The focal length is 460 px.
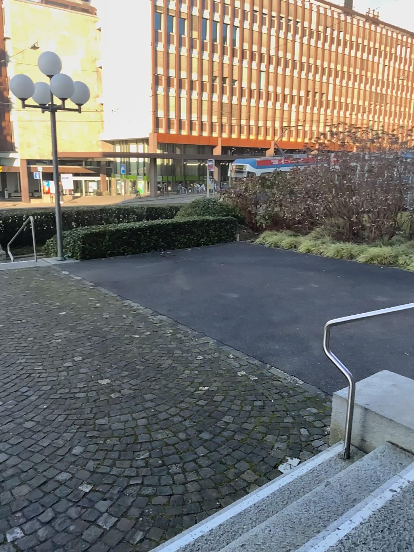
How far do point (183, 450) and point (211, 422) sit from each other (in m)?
0.43

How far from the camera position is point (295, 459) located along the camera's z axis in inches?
122

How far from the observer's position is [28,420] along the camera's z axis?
3.59 metres

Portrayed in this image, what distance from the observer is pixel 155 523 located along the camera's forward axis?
258 cm

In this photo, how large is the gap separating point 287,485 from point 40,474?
158cm

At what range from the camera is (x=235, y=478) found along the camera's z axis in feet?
9.75

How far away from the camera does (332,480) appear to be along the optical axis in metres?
2.62

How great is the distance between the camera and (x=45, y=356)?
187 inches

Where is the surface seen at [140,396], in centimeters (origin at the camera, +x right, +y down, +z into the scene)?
(-58, 111, 402)

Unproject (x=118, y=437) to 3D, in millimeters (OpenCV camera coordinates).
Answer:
(-650, 1246, 3408)

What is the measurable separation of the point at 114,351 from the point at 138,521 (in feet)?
8.11

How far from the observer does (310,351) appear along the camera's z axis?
495 centimetres

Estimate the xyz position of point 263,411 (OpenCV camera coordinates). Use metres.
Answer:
(0.47, 1.17, 3.79)

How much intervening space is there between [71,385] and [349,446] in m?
2.45

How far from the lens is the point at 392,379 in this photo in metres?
3.36

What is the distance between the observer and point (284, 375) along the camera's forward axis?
447 centimetres
